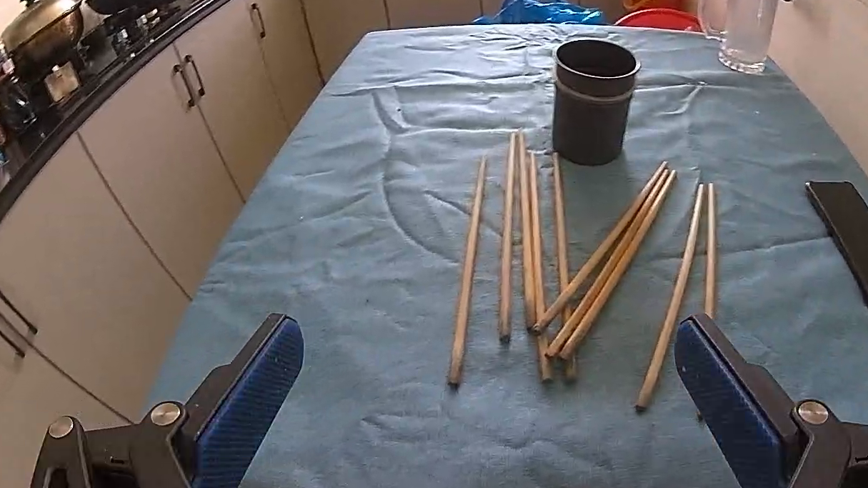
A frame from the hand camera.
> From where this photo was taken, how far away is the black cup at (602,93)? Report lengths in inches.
The depth of the black cup at (602,93) is 14.5 inches.
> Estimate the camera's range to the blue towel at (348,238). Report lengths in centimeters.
Looking through the camera, the blue towel at (348,238) is about 36.7 centimeters away.
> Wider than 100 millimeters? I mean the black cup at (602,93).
No
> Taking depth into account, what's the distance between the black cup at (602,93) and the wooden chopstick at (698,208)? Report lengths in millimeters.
The segment joining the black cup at (602,93) and the wooden chopstick at (698,208) has a length of 136 millimeters.
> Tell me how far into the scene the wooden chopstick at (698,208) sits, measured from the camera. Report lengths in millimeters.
The estimated depth of the wooden chopstick at (698,208) from the camera is 366 millimeters.
